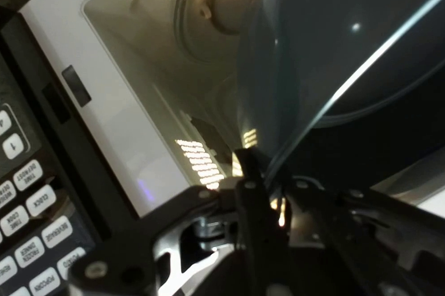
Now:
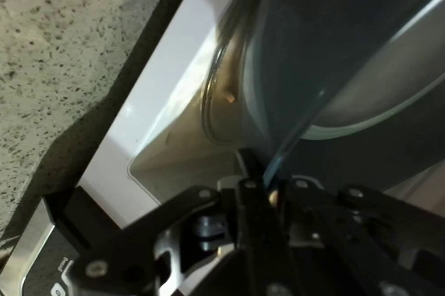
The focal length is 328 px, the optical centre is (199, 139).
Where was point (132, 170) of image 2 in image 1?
[86, 9]
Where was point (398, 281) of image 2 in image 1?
on the gripper
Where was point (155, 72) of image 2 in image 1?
out of view
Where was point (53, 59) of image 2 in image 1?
out of view
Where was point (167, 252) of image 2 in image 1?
on the gripper
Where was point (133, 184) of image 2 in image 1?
[82, 23]
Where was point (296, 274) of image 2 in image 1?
on the gripper
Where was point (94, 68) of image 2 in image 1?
out of view
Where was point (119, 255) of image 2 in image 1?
on the gripper
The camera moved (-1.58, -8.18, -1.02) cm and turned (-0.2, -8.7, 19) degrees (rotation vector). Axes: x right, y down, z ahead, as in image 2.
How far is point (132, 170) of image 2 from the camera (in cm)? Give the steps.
Match in image 1: (86, 9)
Lens distortion: small
Without the rotation = (86, 9) rotated by (0.2, 8.7, -19) degrees = (104, 48)
Parallax in y = 48 − 170 = -122 px
Pixels from centre = 48 − 139 = -91 px
Depth = (focal length × move down − pixels from centre × move ahead) / parallax = (328 × (-8.18) − (-91) × (-1.02)) / (-122) = (-2683.04 − 92.82) / (-122) = -2775.86 / (-122) = 22.8 cm
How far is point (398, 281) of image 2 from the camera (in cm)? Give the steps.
Match in image 1: it moves with the camera, so can't triangulate
Estimated depth ≈ 7.2 cm
